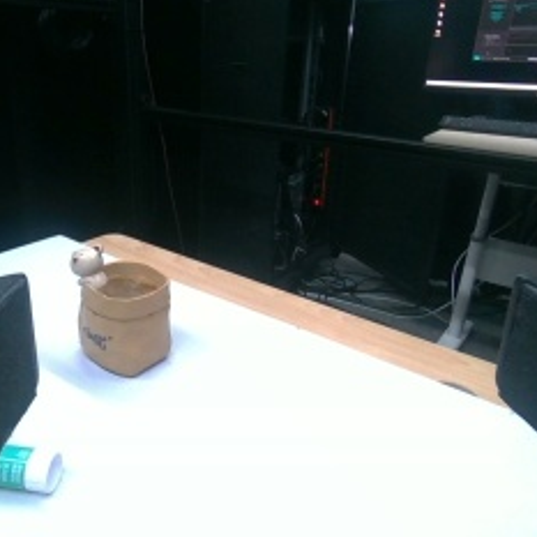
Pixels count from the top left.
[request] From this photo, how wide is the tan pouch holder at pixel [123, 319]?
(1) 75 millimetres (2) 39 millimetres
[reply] (1) 75 millimetres
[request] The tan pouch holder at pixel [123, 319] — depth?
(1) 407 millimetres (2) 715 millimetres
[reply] (1) 407 millimetres
